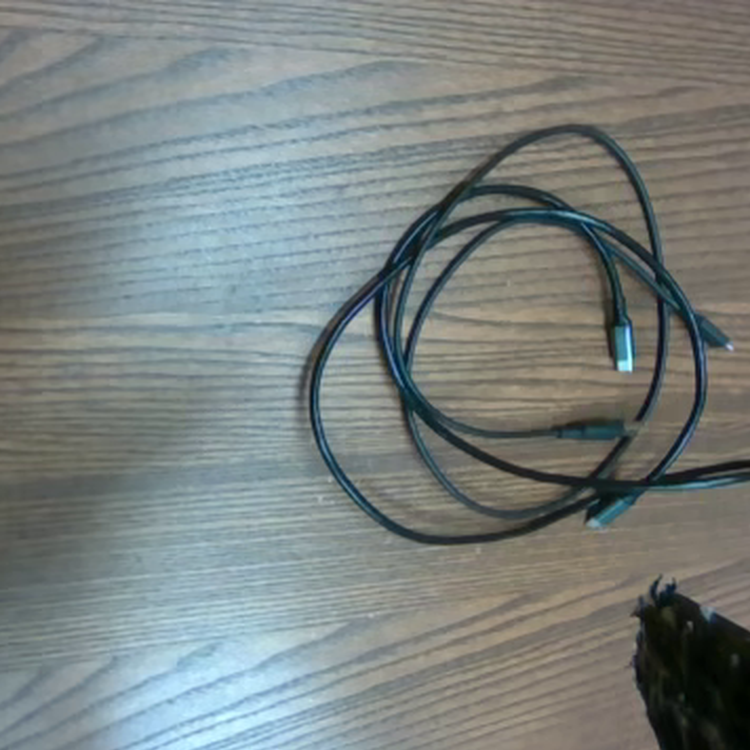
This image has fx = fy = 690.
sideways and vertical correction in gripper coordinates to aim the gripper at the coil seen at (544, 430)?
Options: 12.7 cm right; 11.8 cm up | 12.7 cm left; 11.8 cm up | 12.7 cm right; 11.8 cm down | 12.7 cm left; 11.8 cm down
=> 12.7 cm right; 11.8 cm down
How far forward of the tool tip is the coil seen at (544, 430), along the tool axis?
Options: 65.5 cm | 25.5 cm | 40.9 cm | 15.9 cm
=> 25.5 cm
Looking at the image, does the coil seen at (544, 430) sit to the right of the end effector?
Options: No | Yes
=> Yes
